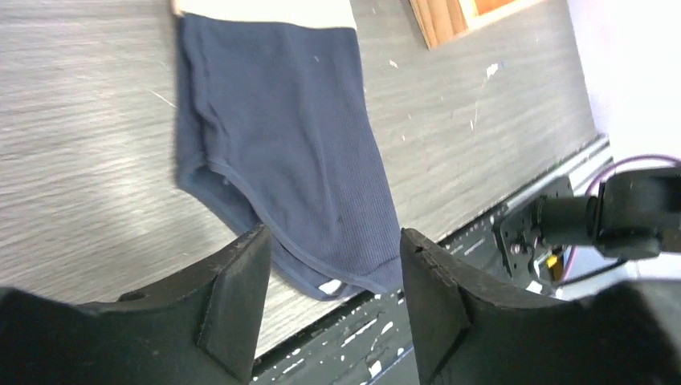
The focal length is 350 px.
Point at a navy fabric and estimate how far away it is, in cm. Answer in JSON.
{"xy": [279, 164], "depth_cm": 24.2}
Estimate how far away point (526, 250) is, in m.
0.410
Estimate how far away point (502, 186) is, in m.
0.412
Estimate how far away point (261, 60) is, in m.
0.241
